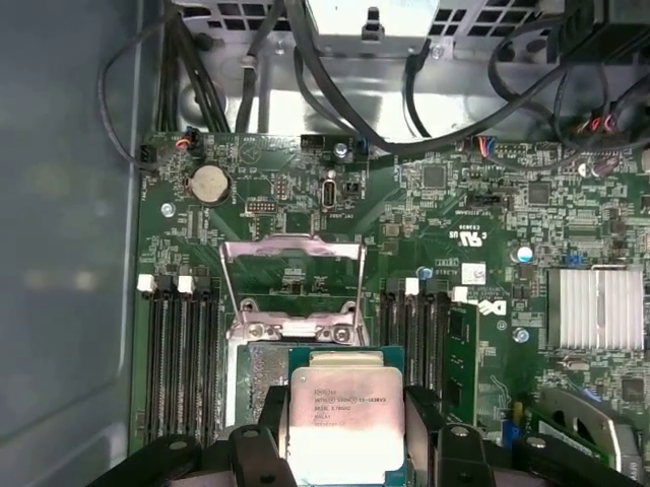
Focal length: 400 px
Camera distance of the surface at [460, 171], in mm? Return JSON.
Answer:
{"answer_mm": 222}
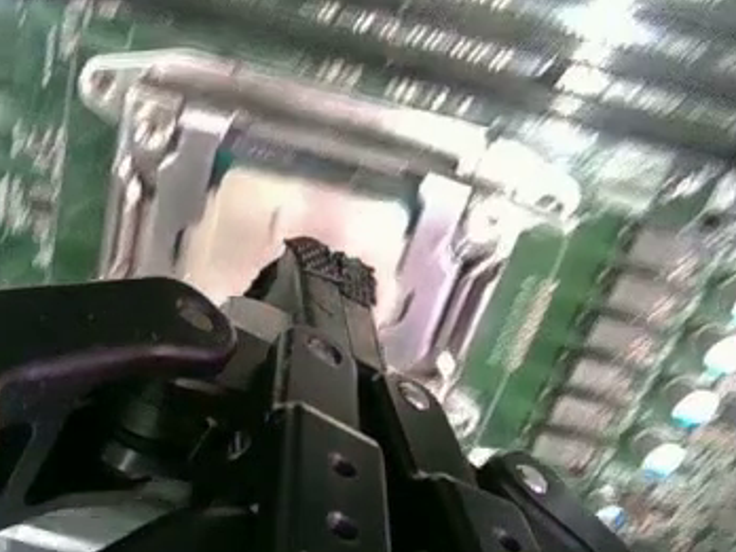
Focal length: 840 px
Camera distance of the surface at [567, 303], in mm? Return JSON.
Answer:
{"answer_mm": 188}
